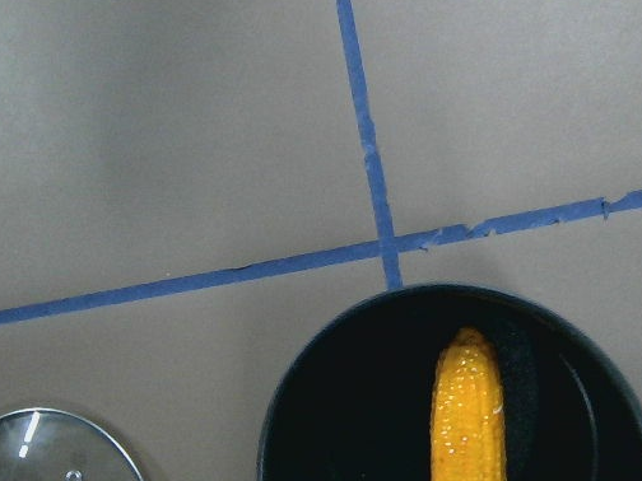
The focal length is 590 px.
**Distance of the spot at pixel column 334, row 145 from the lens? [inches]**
approximately 14.7 in

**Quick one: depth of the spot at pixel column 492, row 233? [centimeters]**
approximately 34.3 cm

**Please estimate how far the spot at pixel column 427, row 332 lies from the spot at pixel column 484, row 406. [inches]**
approximately 2.4 in

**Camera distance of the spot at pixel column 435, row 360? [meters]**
approximately 0.340 m

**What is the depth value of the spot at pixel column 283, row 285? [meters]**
approximately 0.374 m

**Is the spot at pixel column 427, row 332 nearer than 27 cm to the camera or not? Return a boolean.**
false

